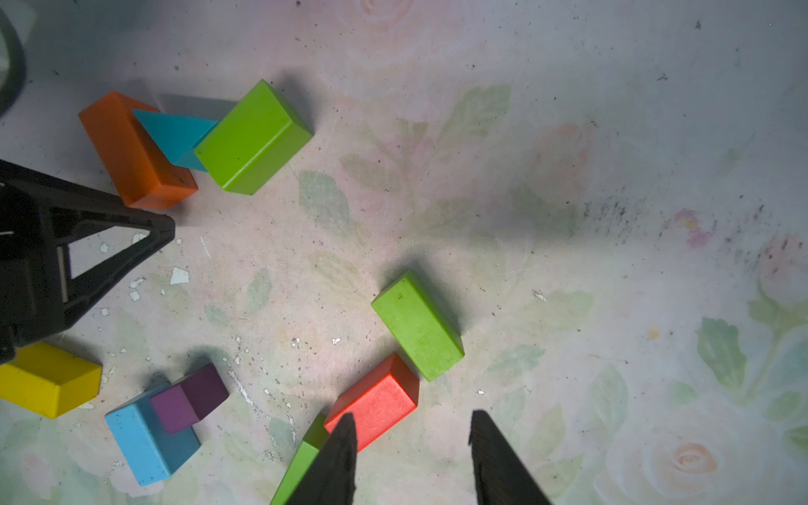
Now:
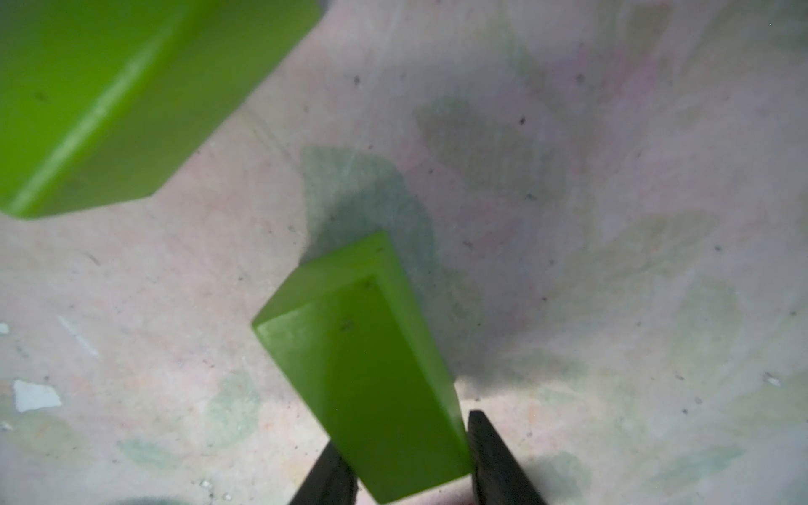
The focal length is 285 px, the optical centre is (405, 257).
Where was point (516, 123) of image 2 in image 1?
[377, 162]
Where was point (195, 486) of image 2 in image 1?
[232, 340]
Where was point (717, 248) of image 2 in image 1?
[477, 215]
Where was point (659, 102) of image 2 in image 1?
[431, 154]
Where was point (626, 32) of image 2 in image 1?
[412, 131]
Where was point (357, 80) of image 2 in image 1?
[320, 148]
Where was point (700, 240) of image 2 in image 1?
[467, 211]
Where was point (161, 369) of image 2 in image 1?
[232, 265]
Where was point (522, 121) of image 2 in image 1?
[379, 161]
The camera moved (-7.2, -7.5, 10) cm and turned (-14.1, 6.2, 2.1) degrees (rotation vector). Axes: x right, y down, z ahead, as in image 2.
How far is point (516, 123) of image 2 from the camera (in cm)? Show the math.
Same point in image 1: (377, 162)
Lens distortion: small, but non-square pixels can throw off triangulation
Depth ~ 7.4 cm
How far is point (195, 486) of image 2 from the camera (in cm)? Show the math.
Same point in image 1: (232, 340)
Lens distortion: small, but non-square pixels can throw off triangulation
Depth ~ 11.4 cm
